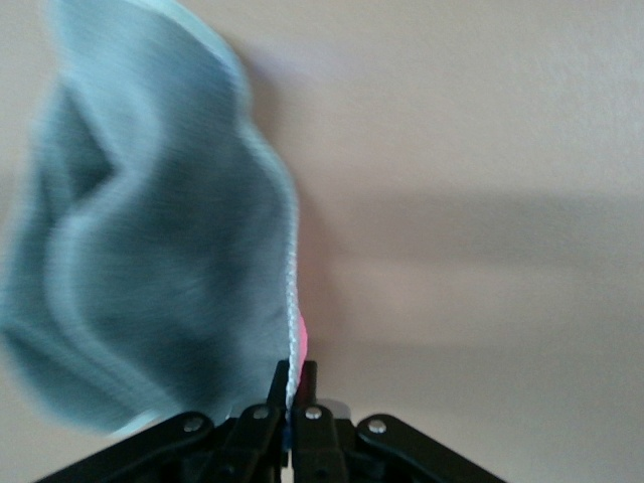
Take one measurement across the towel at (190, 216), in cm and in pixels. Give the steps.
Real span ≈ 12.8 cm
Opposite edges: (17, 216), (296, 216)
Span in pixels = 296 - 17 = 279 px
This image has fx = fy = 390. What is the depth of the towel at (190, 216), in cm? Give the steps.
Depth = focal length × real span / span in pixels = 390 × 12.8 / 279 = 17.9 cm
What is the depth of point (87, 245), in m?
0.153
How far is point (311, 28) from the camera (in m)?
0.152
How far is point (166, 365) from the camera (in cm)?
17.0
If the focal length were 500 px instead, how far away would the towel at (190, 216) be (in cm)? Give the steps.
Depth = focal length × real span / span in pixels = 500 × 12.8 / 279 = 22.9 cm
